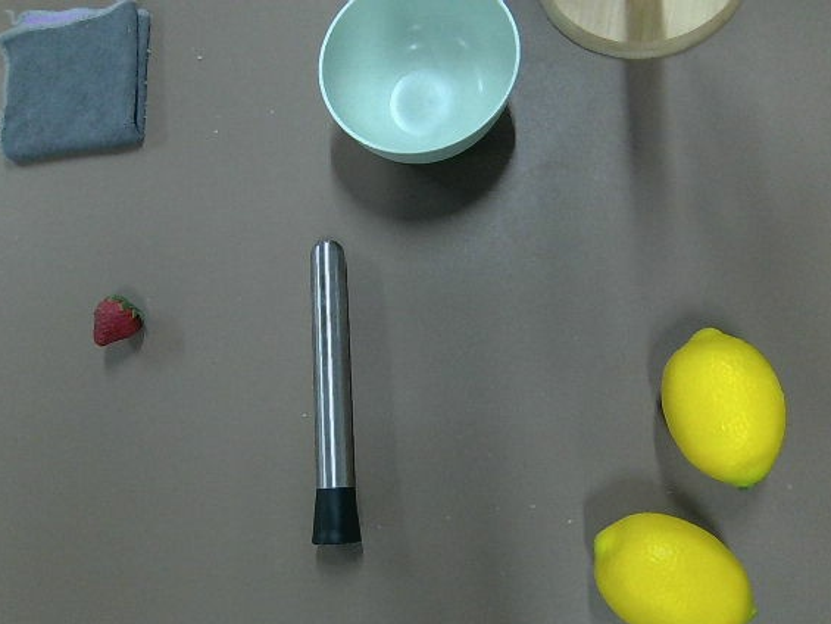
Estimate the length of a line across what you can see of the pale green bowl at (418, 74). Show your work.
Actual span ≈ 12.9 cm
Edge pixels: (319, 81), (514, 81)
Apparent span = 514 - 319 = 195 px
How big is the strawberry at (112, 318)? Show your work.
Actual span ≈ 3.1 cm
Edge pixels: (95, 325), (138, 310)
Apparent span = √((138 - 95)² + (325 - 310)²) = 46 px
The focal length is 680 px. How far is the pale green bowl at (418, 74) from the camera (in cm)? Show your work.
Distance = focal length · actual span / apparent span = 680 · 12.9 / 195 = 45.0 cm
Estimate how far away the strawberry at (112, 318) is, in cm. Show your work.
Distance = focal length · actual span / apparent span = 680 · 3.1 / 46 = 45.8 cm
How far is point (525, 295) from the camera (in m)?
0.465
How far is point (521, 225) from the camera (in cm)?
47.4
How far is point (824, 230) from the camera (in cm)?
43.9
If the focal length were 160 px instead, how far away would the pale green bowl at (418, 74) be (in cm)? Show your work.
Distance = focal length · actual span / apparent span = 160 · 12.9 / 195 = 10.6 cm
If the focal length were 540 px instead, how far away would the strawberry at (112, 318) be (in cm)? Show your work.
Distance = focal length · actual span / apparent span = 540 · 3.1 / 46 = 36.4 cm
